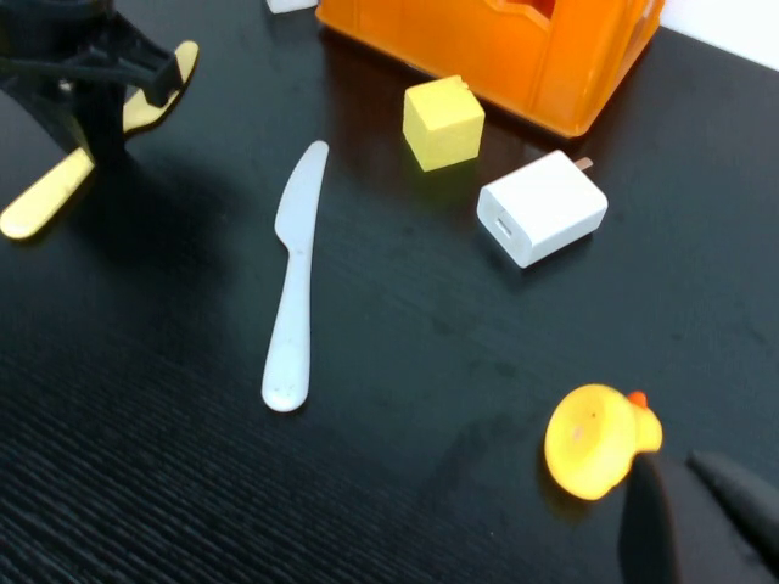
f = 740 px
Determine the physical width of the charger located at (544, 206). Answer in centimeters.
6.2
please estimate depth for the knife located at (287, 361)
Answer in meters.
0.380
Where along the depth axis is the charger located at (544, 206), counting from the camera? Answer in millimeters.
405
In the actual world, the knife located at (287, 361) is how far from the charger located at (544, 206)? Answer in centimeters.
16.3
